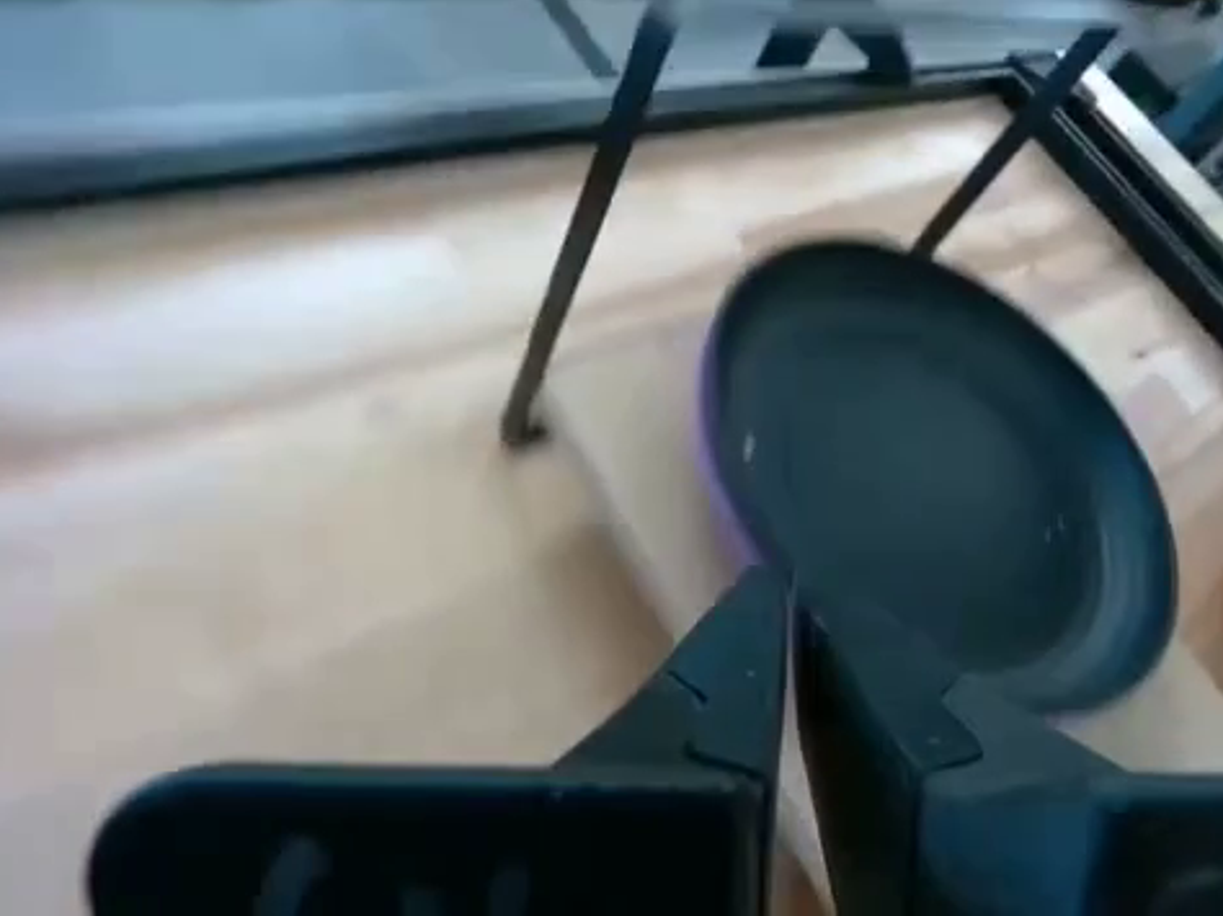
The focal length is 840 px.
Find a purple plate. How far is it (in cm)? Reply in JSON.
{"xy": [715, 447], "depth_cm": 26.1}
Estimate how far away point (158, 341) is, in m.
0.285
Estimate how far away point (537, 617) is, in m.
0.292
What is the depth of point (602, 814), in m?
0.034
